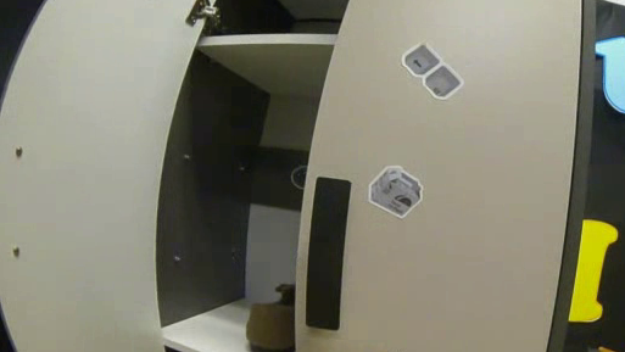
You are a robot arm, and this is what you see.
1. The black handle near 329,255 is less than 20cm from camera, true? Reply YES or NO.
NO.
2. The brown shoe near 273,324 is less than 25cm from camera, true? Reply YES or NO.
NO.
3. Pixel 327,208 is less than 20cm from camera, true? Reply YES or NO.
NO.
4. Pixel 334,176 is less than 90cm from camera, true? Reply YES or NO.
YES.
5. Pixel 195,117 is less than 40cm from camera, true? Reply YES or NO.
NO.
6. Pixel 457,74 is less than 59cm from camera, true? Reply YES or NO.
YES.
